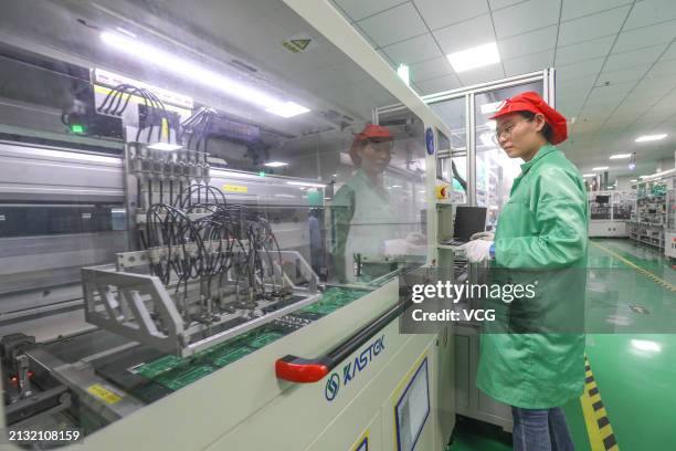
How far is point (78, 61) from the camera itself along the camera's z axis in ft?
2.73

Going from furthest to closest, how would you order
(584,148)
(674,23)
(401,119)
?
(584,148), (674,23), (401,119)

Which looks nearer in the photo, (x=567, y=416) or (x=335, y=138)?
(x=335, y=138)

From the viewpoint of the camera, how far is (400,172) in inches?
68.6

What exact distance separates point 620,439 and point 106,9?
3007mm

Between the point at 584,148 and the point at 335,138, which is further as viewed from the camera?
the point at 584,148

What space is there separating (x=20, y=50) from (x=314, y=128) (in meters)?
0.87

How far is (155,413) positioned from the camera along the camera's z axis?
46cm

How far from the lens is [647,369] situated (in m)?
2.52

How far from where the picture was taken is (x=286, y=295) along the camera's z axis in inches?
37.7

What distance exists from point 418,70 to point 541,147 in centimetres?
328

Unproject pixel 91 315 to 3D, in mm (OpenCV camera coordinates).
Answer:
(-585, 213, 739)

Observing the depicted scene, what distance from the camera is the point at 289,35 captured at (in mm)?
815

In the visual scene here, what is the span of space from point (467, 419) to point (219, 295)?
6.66 ft

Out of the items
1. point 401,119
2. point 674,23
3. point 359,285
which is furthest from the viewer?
point 674,23

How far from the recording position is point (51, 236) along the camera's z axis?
0.82 meters

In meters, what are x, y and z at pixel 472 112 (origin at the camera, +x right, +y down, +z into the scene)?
(0.89, -0.75, 2.08)

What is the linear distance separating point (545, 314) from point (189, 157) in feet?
4.80

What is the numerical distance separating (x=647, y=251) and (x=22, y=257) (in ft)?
37.2

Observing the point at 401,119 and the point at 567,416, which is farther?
the point at 567,416

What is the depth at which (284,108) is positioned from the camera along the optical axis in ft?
3.75

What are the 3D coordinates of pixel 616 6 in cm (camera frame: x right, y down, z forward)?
(267, -210, 298)

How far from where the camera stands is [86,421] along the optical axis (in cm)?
48
